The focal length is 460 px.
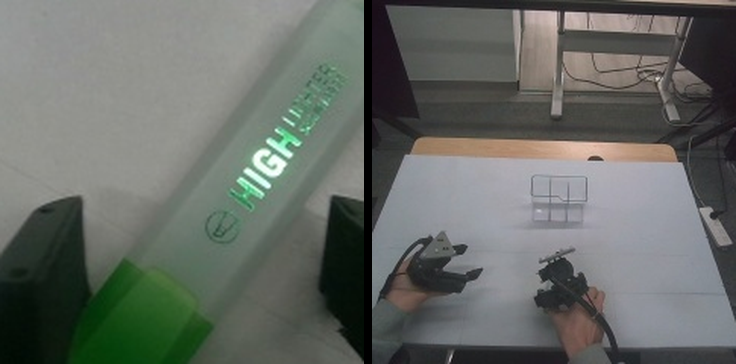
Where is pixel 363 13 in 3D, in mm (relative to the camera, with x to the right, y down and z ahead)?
(42, -39, 111)

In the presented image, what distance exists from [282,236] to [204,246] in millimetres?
24

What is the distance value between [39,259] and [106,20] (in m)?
0.07

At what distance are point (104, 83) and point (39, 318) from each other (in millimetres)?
69

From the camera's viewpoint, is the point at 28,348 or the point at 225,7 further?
the point at 225,7

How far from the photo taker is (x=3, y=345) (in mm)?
64

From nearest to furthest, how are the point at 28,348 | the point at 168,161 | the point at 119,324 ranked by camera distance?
the point at 28,348
the point at 119,324
the point at 168,161

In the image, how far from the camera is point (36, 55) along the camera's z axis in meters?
0.12

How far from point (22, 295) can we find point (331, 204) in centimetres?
6.4

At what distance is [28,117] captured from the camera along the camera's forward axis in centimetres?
11.4

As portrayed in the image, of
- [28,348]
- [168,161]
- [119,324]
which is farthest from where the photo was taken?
[168,161]

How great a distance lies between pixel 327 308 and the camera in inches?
4.24

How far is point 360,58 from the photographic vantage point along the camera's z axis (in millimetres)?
107

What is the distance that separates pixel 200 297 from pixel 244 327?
0.02m

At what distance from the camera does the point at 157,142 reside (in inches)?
4.50

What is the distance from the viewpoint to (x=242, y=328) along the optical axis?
0.11 meters

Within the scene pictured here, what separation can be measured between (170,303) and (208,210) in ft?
0.07

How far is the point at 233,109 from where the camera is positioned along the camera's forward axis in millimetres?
117

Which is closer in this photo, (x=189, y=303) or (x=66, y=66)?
(x=189, y=303)

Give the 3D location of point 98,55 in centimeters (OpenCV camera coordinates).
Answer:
(-2.1, -3.2, 11.8)

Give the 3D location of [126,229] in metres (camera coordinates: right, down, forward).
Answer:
(-0.014, 0.012, 0.110)

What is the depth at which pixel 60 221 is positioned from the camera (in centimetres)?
8.1
